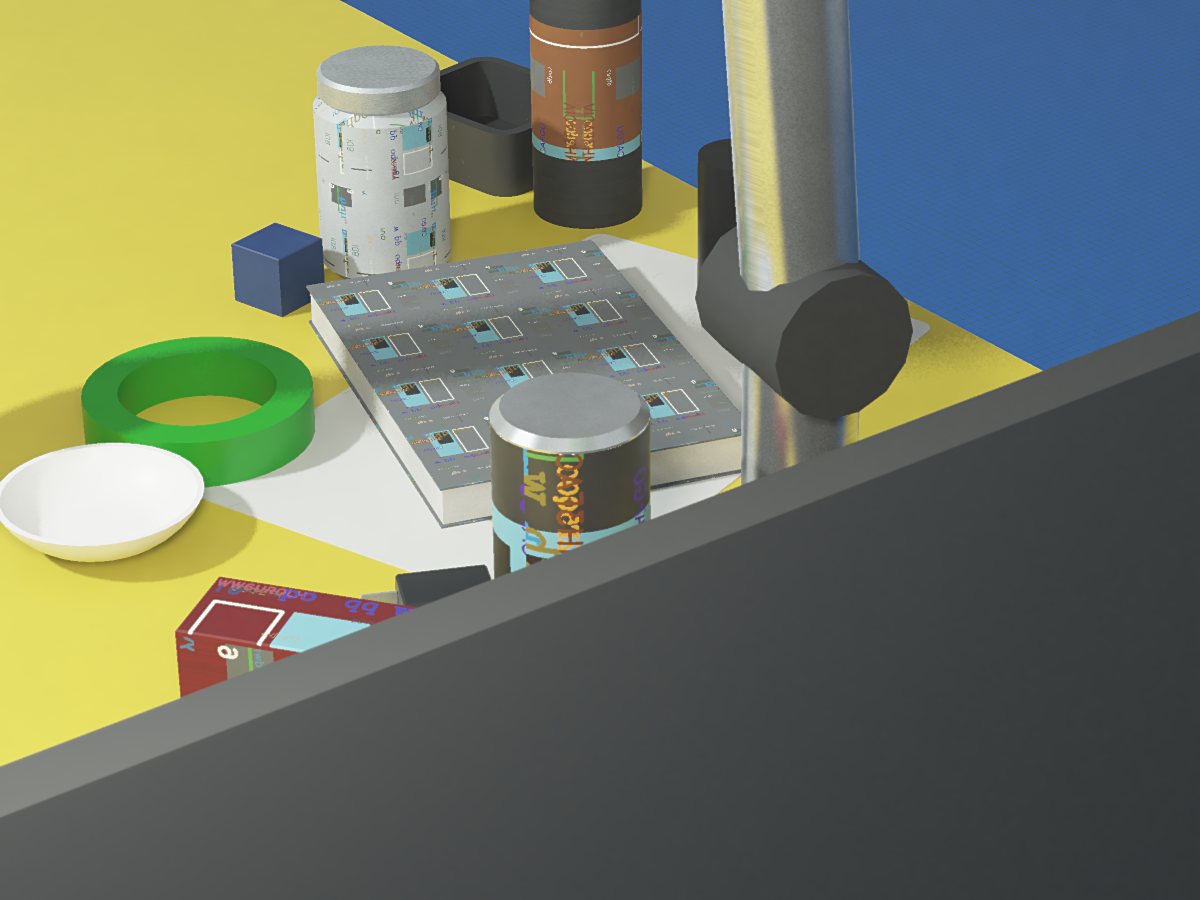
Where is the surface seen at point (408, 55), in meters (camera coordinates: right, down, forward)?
(-0.100, -0.205, 1.713)

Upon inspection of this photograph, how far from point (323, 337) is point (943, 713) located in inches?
28.47

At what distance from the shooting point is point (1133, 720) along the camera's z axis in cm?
106.6

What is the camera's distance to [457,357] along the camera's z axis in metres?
1.609

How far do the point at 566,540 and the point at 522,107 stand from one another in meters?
0.607

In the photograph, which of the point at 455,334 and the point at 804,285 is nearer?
the point at 804,285

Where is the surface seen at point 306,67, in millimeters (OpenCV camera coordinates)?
(-178, -232, 1999)

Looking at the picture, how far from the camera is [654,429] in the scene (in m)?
1.542

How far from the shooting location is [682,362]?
1602 millimetres

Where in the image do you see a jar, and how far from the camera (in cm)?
(381, 161), 168.8 cm

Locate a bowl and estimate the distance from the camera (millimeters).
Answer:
[99, 500], 1523 millimeters

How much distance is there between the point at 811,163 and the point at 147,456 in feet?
1.260

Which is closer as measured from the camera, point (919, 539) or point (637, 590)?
point (637, 590)

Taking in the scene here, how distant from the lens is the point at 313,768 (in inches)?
33.72

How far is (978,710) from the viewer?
1.015 m

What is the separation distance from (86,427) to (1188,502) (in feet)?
2.225

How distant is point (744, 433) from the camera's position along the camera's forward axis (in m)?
1.393

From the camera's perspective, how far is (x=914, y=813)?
3.332ft

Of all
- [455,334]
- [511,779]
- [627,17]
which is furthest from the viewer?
[627,17]
